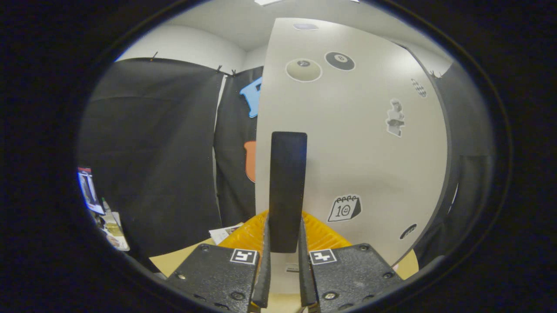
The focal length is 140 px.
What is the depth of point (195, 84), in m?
0.767
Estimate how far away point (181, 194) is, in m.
0.775
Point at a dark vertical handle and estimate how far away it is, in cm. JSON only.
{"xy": [289, 142], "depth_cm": 12.7}
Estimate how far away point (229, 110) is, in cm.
94.5
